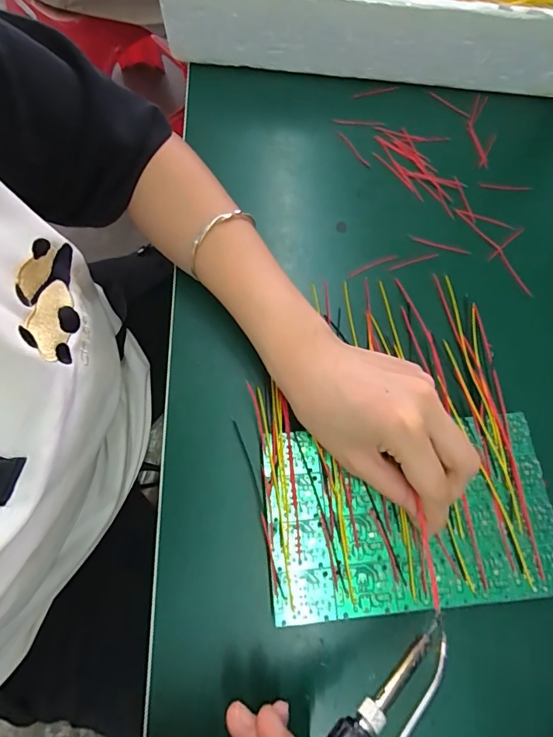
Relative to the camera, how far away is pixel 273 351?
27.2 centimetres

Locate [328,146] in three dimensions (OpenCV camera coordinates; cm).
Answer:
(4.8, -20.3, 36.8)

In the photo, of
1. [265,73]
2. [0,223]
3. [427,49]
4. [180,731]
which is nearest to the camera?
[0,223]

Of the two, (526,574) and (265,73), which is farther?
(265,73)

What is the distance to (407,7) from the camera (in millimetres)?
304

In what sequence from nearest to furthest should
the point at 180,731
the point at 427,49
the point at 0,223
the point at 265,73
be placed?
the point at 0,223 → the point at 180,731 → the point at 427,49 → the point at 265,73

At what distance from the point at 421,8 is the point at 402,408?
0.31 meters

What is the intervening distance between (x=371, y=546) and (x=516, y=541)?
88 mm

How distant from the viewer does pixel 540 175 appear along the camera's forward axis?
1.172 ft

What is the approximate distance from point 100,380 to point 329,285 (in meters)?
0.17

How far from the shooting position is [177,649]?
298mm

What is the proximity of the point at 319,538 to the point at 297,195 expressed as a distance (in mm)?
254

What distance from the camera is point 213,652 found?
299mm

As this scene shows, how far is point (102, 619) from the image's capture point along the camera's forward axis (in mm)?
443

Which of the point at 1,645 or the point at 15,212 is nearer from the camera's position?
the point at 15,212

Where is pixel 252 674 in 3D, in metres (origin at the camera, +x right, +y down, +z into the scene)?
(-0.012, 0.167, 0.292)

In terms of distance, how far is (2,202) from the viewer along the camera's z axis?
20.7 cm

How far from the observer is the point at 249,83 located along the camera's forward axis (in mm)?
384

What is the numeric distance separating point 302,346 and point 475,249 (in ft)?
0.61

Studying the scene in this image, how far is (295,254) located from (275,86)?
18.5cm

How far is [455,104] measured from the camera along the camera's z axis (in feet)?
1.24

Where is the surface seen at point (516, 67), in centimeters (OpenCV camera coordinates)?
(21.3, -26.8, 34.9)

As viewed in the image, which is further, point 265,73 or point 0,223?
point 265,73
